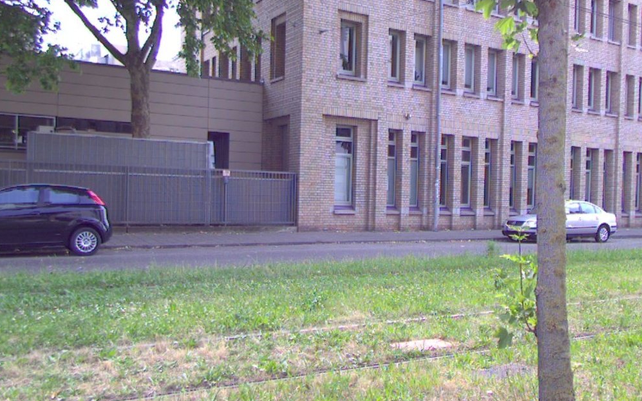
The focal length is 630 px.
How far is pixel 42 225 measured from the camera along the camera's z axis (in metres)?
13.4

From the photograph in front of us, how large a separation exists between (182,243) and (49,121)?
6653mm

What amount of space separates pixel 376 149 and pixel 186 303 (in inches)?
642

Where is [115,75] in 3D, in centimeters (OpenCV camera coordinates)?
(-683, -401, 2143)

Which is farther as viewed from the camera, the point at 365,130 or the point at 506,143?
the point at 506,143

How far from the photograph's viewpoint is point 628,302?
826cm

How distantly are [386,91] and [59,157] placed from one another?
11.3 metres

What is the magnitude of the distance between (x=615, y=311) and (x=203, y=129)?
17690 millimetres

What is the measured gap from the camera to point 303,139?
2133 centimetres

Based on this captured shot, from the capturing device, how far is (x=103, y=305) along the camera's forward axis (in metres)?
7.00

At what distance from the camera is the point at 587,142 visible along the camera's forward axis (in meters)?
28.7

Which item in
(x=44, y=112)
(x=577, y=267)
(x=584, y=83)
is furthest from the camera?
(x=584, y=83)

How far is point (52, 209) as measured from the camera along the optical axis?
1351 cm

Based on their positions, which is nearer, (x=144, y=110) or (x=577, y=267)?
(x=577, y=267)

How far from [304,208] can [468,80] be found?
915cm

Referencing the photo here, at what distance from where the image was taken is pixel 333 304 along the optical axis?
7.51 meters

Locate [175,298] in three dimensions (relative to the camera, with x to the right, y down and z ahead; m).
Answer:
(-1.72, 1.11, 7.58)

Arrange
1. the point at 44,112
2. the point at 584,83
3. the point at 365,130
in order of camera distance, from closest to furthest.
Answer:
1. the point at 44,112
2. the point at 365,130
3. the point at 584,83

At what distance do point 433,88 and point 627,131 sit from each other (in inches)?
482

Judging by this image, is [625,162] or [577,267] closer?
[577,267]

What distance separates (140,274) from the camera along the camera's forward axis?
380 inches

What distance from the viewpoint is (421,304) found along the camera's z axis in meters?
7.80

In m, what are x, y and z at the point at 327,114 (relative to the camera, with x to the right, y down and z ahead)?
(0.24, -2.87, 22.06)
